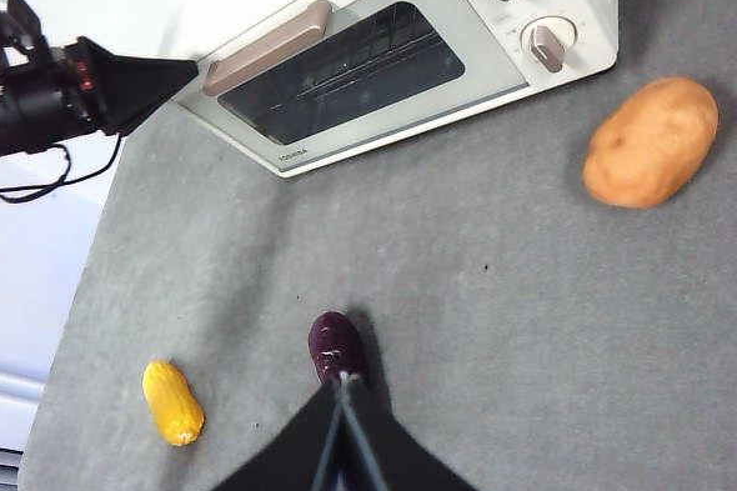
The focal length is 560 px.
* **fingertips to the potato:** 310 mm
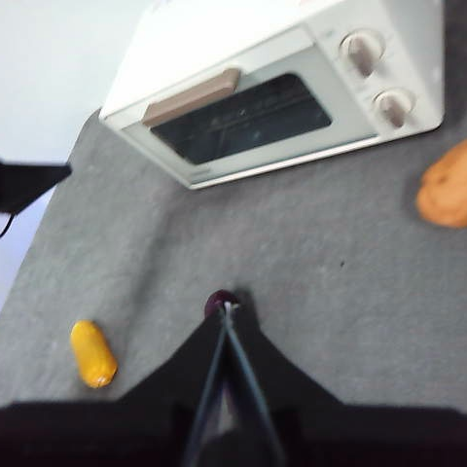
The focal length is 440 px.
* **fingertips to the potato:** 327 mm
